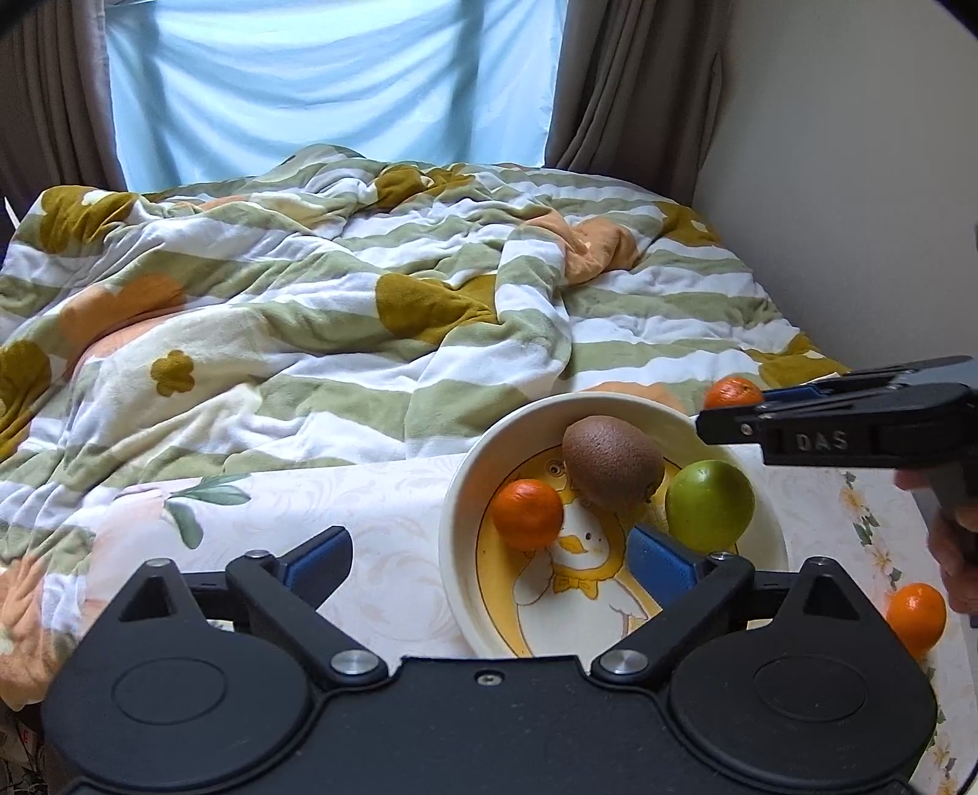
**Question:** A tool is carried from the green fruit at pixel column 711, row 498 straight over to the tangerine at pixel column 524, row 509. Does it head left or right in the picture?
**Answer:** Left

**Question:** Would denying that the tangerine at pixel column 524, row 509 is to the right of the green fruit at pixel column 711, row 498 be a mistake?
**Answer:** No

